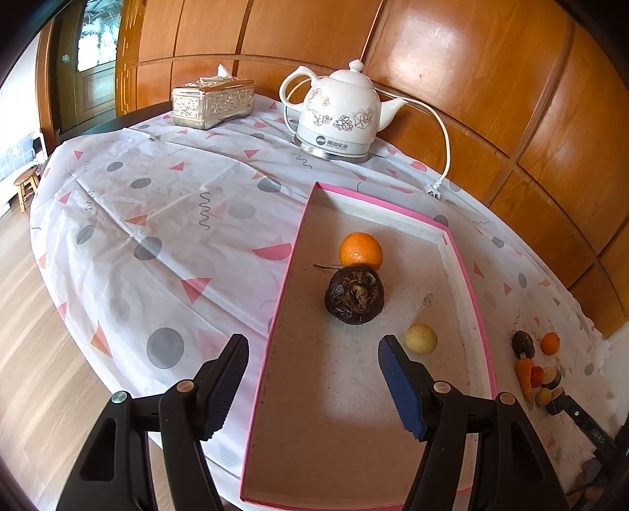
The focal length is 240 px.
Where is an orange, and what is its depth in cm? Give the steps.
Pixel: (359, 249)
Opposite edges: (340, 247), (382, 253)
Size in the image = √((382 - 340)² + (253 - 247)²) = 42 px
Actual size ≈ 3.6 cm
Distance = focal length · actual size / size in the image = 240 · 3.6 / 42 = 20.6 cm
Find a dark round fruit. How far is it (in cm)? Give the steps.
Pixel: (354, 295)
Opposite edges: (354, 265), (354, 324)
Size in the image = 324 - 265 = 59 px
Actual size ≈ 4.3 cm
Distance = focal length · actual size / size in the image = 240 · 4.3 / 59 = 17.5 cm
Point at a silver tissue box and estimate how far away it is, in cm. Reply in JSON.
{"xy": [208, 102], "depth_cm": 35.1}
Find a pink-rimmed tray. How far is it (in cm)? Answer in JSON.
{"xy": [328, 442], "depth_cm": 12.5}
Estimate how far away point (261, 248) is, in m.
0.219
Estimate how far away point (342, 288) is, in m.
0.173
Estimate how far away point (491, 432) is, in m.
0.046
